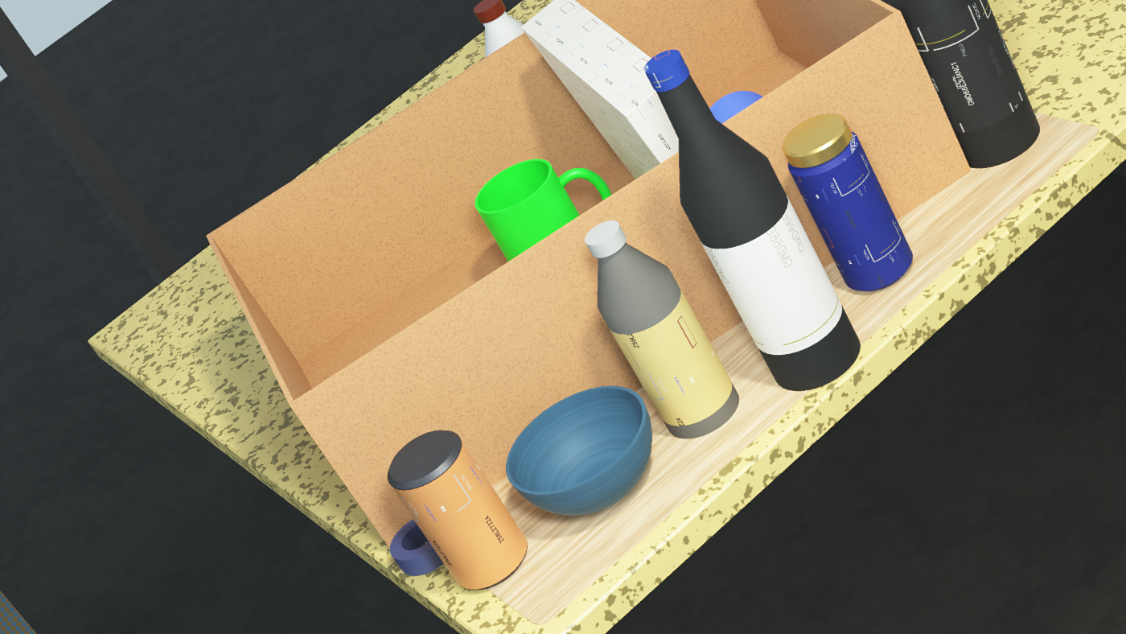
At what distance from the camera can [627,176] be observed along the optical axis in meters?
2.078

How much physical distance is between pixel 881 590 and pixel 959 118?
998mm

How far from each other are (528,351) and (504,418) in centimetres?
6.3

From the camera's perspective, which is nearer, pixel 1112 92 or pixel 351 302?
pixel 1112 92

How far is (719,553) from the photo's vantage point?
2.826 m

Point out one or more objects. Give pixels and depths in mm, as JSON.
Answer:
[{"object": "bowl", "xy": [582, 451], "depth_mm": 1717}, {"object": "can", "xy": [458, 509], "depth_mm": 1605}]

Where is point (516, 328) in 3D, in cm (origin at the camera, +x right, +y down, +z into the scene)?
(-3.8, 1.0, 171.2)

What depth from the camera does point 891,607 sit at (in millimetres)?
2586

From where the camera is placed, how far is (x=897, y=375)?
116.23 inches

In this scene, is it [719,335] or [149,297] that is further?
[149,297]

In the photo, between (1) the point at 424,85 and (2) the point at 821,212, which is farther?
(1) the point at 424,85

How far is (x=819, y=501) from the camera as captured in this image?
9.226 feet

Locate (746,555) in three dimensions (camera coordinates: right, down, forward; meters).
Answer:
(0.249, 0.323, 2.795)

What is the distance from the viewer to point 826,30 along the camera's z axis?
6.345ft

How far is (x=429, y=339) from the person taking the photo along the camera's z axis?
5.545ft

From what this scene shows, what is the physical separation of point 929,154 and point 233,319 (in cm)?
83.7

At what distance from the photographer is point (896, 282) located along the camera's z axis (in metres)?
1.720

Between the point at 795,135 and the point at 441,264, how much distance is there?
1.772ft
